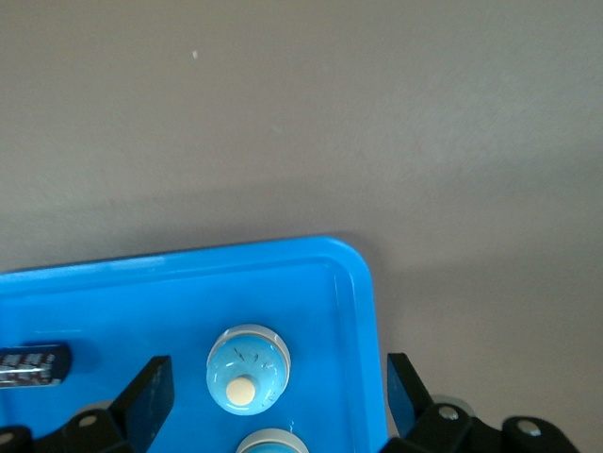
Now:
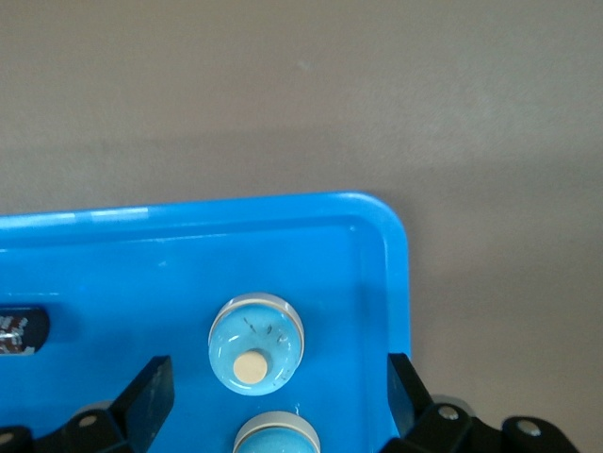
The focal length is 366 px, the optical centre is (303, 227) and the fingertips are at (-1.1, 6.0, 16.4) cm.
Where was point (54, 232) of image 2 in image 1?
[75, 280]
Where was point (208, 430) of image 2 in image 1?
[210, 447]
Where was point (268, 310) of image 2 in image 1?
[256, 340]
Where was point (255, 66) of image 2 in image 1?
[236, 131]
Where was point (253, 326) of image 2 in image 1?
[242, 355]
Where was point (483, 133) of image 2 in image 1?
[437, 176]
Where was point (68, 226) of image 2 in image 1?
[87, 274]
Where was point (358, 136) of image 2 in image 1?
[328, 186]
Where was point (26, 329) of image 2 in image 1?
[53, 364]
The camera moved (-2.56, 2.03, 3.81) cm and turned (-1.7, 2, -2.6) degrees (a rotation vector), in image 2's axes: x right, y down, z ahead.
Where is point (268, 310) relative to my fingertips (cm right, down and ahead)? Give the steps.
Same point in image 1: (256, 340)
Lens distortion: small
With the camera's turn undone = (256, 340) rotated by (1.7, -2, 2.6) degrees = (239, 326)
Disparity in x = 239 - 268 = -29 px
Pixels from centre = 239 - 303 = -64 px
Depth = (focal length × move right - pixels from centre × move ahead) / disparity = (366 × (-2.56) - (-64) × 3.81) / (-29) = (-936.96 - (-243.84)) / (-29) = -693.12 / (-29) = 23.9 cm
Right of the camera = (x - centre x) × depth / focal length = (268 - 303) × 23.9 / 366 = -2.3 cm
Down from the camera = (y - centre y) × depth / focal length = (310 - 227) × 23.9 / 366 = 5.4 cm
From the fingertips = (right, down, depth) - fingertips = (-2.3, 5.4, 23.9) - (-1.1, 6.0, 16.4) = (-1.2, -0.6, 7.5) cm
Is that point where the fingertips would close? no
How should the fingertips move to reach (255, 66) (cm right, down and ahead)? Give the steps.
Same point in image 1: (236, 131)
Lens distortion: small
With the camera's turn undone = (236, 131) rotated by (1.7, -2, 2.6) degrees = (227, 115)
Disparity in y = 115 - 66 = 49 px
Pixels from centre = 115 - 227 = -112 px
Depth = (focal length × move down - pixels from centre × move ahead) / disparity = (366 × 2.03 - (-112) × 3.81) / 49 = (742.98 - (-426.72)) / 49 = 1169.7 / 49 = 23.9 cm
Right of the camera = (x - centre x) × depth / focal length = (255 - 303) × 23.9 / 366 = -3.1 cm
Down from the camera = (y - centre y) × depth / focal length = (66 - 227) × 23.9 / 366 = -10.5 cm
From the fingertips = (right, down, depth) - fingertips = (-3.1, -10.5, 23.9) - (-1.1, 6.0, 16.4) = (-2.0, -16.5, 7.5) cm
Is that point where the fingertips would close? no
